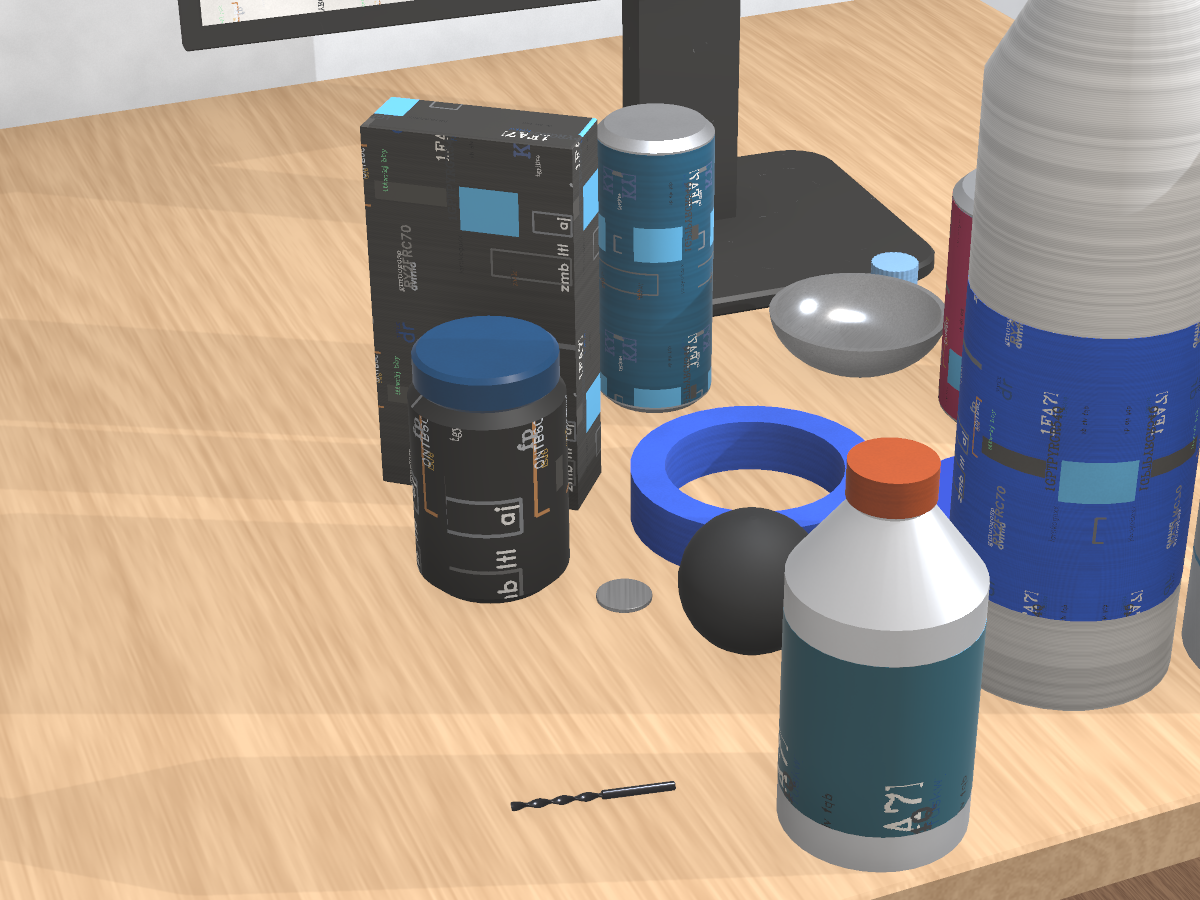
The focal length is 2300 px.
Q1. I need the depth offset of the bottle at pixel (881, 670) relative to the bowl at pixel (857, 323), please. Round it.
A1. approx. -0.39 m

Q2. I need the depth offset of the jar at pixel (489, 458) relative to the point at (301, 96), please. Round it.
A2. approx. -0.54 m

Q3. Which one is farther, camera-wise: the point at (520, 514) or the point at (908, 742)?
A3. the point at (520, 514)

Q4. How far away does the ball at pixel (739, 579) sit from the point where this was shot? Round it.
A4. approx. 0.85 m

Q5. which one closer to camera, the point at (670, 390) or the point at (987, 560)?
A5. the point at (987, 560)

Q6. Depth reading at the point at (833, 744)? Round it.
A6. approx. 0.76 m

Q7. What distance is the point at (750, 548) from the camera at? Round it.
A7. approx. 0.86 m

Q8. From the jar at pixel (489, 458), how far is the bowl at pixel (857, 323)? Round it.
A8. approx. 0.30 m

